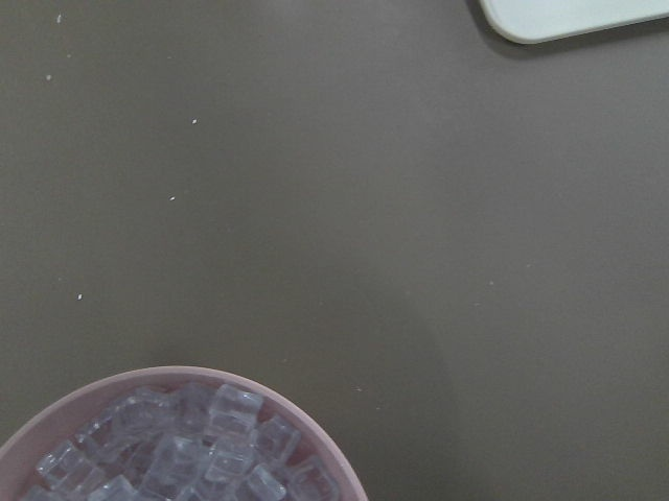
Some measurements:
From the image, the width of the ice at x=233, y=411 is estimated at 25 mm.
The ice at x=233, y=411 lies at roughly 258 mm from the camera.
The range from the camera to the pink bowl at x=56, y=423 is 241 mm.
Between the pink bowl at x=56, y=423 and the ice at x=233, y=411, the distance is 86 mm.
